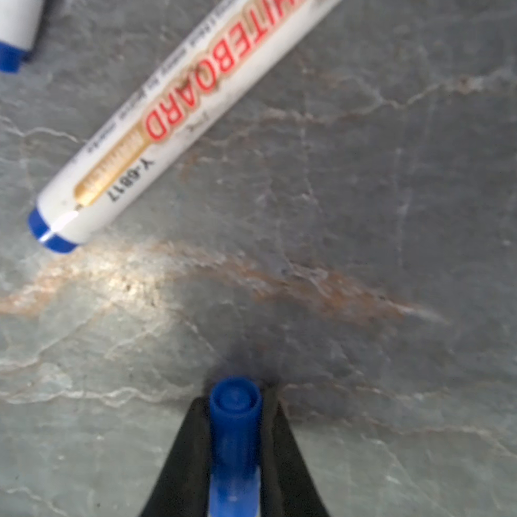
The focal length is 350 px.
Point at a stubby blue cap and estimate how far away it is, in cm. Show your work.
Pixel: (50, 239)
Edges: (29, 216), (68, 252)
Apparent size = sqrt((68 - 29)^2 + (252 - 216)^2) = 53 px
Real size ≈ 1.1 cm
Distance from the camera = focal length * real size / apparent size = 350 * 1.1 / 53 = 7.3 cm
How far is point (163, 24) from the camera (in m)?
0.073
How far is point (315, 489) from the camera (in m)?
0.063
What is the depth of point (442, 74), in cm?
7.1
